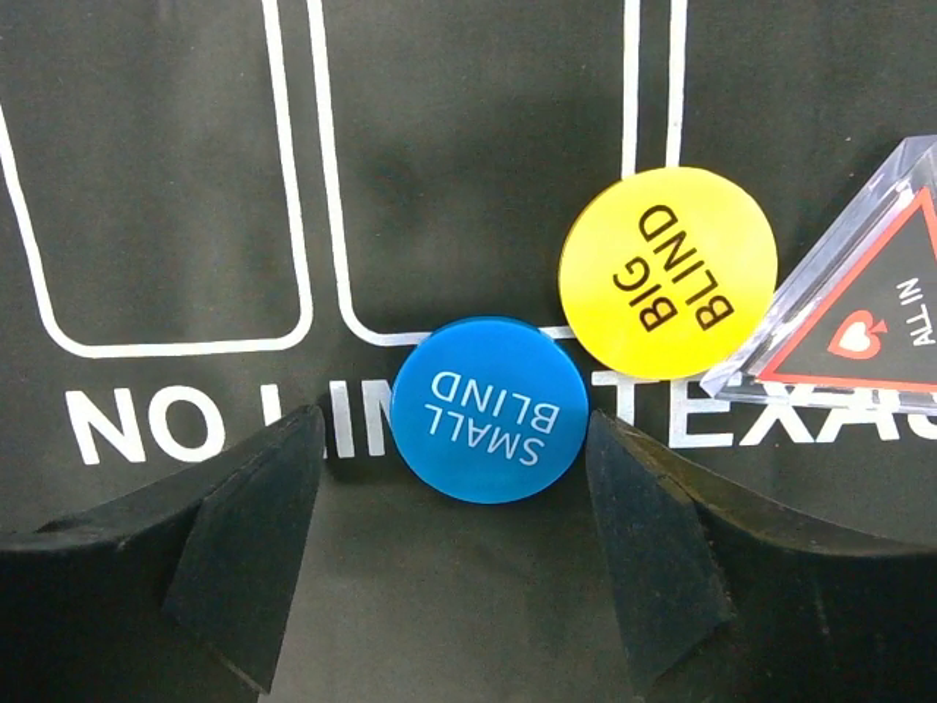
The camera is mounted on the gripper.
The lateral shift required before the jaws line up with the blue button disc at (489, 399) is 0.9 centimetres right.
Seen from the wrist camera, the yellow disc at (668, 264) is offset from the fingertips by 5.0 centimetres right.
